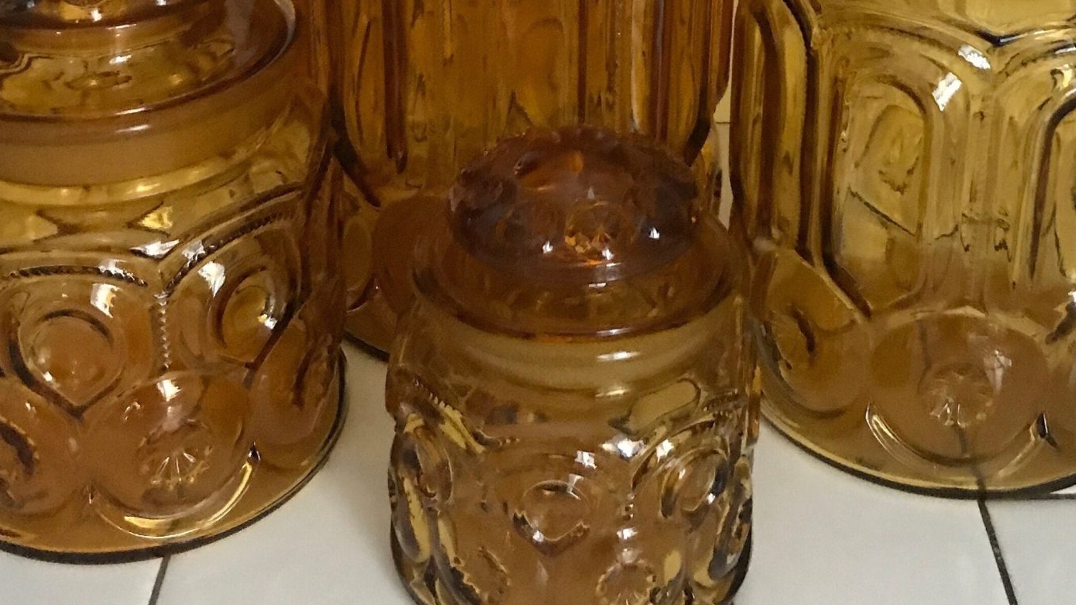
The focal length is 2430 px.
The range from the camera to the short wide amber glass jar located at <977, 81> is 70.1 centimeters.
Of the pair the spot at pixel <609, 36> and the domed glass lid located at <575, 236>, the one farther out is the spot at pixel <609, 36>.
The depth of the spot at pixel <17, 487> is 70.0 centimeters.
